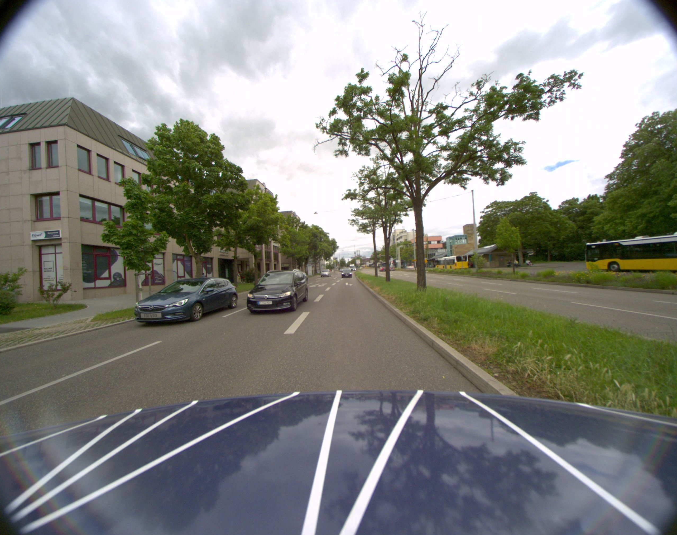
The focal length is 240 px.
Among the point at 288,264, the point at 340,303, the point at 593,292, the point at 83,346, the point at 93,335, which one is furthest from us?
the point at 288,264

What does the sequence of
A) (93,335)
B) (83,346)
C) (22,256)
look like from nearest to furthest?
(83,346) < (93,335) < (22,256)

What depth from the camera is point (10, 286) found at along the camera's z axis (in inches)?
498

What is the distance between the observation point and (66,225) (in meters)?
15.2

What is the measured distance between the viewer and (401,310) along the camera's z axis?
8.33 meters

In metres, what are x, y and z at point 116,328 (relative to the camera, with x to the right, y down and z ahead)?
(-7.19, 1.98, 7.78)

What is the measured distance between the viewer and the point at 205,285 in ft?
29.5

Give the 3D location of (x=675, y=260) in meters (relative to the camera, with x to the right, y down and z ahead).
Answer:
(24.59, -0.48, 17.39)

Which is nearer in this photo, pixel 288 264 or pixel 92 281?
pixel 92 281

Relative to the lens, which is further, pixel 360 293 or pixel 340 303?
pixel 360 293

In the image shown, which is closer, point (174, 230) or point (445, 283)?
point (174, 230)

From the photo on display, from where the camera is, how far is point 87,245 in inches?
639

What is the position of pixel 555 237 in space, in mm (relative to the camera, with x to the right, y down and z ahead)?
(55136, -7638, 60716)

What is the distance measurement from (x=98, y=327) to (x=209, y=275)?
2250cm

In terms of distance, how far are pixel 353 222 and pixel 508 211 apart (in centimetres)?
4098

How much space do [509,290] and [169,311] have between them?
17303 mm

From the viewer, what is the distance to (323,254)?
261 feet

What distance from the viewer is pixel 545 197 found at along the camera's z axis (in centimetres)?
3880

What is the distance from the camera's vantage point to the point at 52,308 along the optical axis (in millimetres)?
12633

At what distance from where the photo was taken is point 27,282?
50.4 feet

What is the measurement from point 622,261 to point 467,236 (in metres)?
46.1

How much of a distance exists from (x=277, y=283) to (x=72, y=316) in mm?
9856

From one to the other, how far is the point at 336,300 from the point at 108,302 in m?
14.2
